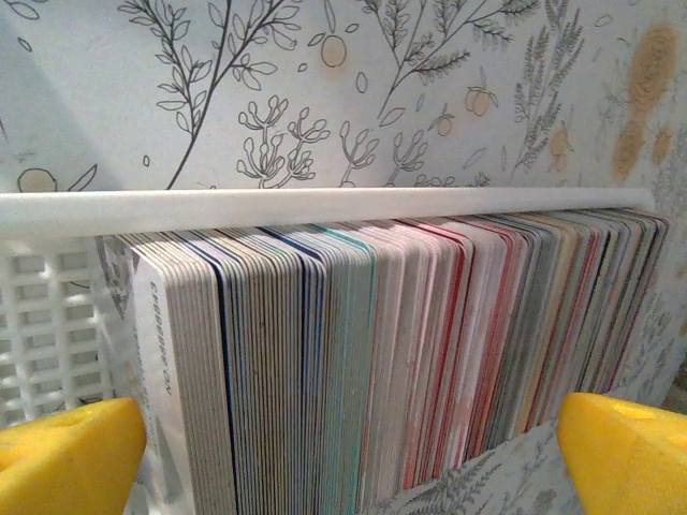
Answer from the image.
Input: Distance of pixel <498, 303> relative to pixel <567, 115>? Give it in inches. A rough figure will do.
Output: I get 5 inches.
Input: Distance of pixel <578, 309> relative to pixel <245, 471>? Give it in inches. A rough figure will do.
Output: I get 5 inches.
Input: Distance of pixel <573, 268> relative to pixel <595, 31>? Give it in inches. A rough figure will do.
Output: I get 5 inches.
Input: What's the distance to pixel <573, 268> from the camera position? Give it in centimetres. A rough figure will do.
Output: The depth is 14 centimetres.
